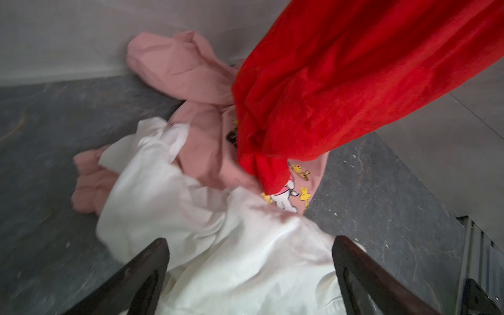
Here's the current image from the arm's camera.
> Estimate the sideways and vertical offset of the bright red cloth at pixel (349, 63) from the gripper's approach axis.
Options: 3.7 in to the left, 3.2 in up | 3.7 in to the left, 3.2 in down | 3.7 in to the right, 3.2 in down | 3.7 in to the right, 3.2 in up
3.7 in to the right, 3.2 in up
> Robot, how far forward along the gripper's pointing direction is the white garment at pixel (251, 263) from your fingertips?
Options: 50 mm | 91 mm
50 mm
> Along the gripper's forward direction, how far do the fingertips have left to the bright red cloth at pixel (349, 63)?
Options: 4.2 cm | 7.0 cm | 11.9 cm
11.9 cm
